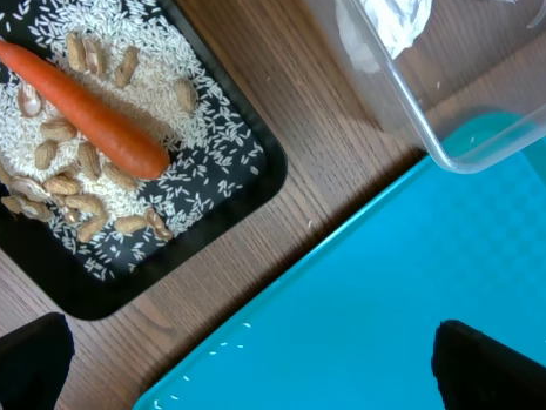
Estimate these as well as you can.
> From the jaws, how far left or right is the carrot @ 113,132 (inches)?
Close to 3.6 in left.
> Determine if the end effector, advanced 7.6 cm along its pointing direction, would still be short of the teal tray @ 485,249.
Yes
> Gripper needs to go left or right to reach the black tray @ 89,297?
The black tray @ 89,297? left.
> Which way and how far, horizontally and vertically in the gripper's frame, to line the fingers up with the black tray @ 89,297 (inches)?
Move the gripper 4.8 in left and 4.7 in down.
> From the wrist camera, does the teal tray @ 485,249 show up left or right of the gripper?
right
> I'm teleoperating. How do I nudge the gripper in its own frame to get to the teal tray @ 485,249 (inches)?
The fingertips will meet the teal tray @ 485,249 after a gripper-frame move of 7.5 in right, 4.0 in down and 7.5 in forward.
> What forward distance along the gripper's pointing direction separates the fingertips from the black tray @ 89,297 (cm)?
The black tray @ 89,297 is 15.2 cm ahead.
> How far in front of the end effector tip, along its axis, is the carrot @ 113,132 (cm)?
The carrot @ 113,132 is 16.9 cm ahead.
